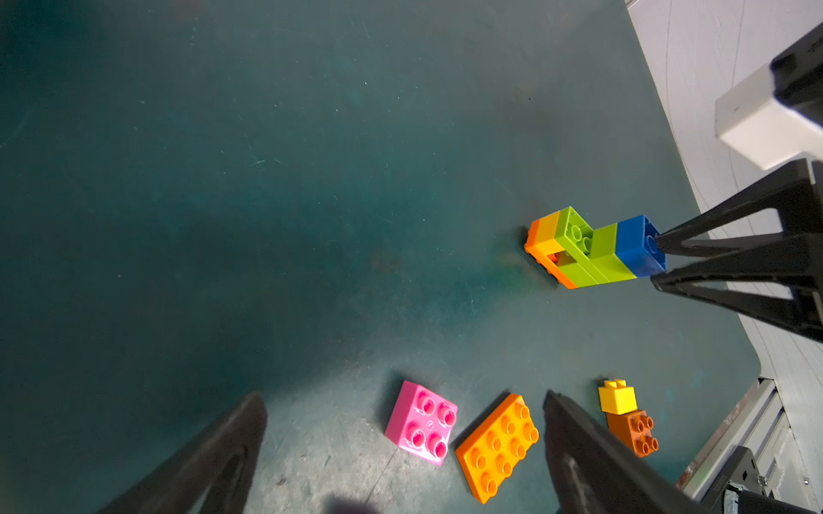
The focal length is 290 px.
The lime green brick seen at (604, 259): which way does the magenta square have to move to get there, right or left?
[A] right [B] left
A
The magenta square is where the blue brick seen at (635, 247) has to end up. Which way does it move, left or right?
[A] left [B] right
A
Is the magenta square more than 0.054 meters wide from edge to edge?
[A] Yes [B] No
B
